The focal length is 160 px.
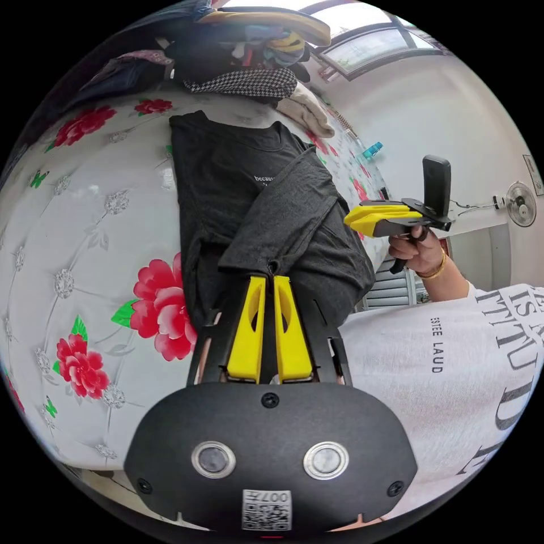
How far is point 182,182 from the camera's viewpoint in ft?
0.828

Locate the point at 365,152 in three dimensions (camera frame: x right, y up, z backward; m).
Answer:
(1.362, 1.835, -1.705)

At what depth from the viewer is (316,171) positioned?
578 mm

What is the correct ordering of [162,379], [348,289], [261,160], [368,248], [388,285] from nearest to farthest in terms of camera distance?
[162,379] → [261,160] → [348,289] → [368,248] → [388,285]

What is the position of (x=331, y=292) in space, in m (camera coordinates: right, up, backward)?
(0.174, -0.048, -0.468)

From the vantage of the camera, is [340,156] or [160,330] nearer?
[160,330]

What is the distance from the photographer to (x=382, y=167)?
1.790 metres

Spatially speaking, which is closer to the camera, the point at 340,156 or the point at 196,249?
the point at 196,249

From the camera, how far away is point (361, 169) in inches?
52.65

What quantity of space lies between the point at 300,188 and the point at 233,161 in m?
0.232

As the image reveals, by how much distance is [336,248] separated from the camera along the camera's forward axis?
537mm

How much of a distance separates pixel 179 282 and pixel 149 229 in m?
0.110

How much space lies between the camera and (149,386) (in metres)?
0.175

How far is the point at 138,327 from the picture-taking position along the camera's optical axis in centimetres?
19.0

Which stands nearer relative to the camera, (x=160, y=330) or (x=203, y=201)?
(x=160, y=330)

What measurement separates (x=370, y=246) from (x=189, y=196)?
942mm

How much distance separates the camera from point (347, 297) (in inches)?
20.99

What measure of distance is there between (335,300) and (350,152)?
1659 mm

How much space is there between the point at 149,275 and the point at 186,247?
0.256 feet

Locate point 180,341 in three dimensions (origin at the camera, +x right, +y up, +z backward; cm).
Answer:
(-15.7, -11.0, -22.7)

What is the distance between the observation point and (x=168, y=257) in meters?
0.237

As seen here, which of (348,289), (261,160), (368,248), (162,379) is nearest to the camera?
(162,379)

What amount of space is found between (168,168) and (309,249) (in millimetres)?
398
